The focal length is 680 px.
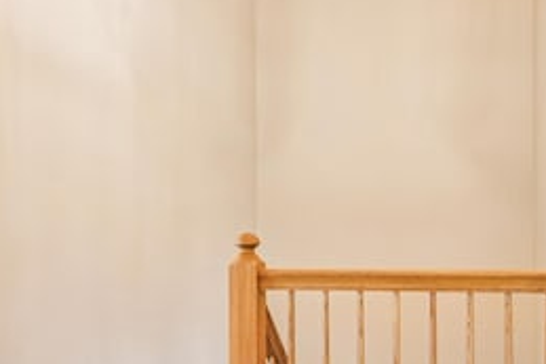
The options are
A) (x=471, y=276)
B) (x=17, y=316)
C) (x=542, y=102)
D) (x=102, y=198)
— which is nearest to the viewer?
(x=471, y=276)

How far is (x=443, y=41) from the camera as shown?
4.58 m

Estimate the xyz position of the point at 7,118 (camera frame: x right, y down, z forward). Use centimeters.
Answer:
(-82, -19, 228)

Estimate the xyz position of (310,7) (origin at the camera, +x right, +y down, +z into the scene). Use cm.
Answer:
(29, -122, 488)

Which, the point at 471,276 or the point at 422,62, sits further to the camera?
the point at 422,62

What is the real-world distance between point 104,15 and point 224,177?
62.0 inches

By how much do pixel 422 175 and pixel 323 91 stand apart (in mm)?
914

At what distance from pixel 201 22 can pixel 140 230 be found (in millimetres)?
1376

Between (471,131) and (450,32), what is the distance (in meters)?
0.69

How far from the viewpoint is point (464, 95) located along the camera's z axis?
14.8ft

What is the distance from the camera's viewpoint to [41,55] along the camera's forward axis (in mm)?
2452

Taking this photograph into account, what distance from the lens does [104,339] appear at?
2.78 meters

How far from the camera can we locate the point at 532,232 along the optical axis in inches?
169

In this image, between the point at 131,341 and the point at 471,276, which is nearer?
the point at 471,276

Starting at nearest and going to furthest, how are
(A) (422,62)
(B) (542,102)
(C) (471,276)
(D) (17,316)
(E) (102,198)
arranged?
(C) (471,276) < (D) (17,316) < (E) (102,198) < (B) (542,102) < (A) (422,62)

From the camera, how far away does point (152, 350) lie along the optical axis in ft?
10.5

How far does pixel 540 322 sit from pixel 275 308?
6.06ft

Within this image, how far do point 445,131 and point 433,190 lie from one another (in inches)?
16.1

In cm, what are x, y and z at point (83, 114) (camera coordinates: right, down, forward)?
(-70, -25, 269)

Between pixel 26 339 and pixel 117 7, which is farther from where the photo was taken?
pixel 117 7

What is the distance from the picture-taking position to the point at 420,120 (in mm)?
4601

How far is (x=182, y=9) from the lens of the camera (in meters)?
3.65

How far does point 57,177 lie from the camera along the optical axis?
99.5 inches
